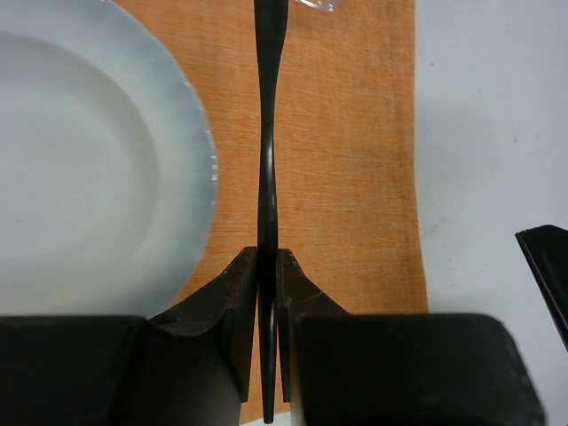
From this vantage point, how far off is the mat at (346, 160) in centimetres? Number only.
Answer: 25.1
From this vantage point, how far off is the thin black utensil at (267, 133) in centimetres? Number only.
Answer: 14.2
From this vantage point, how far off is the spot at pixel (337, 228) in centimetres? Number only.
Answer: 24.8
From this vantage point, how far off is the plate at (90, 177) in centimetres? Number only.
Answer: 17.9
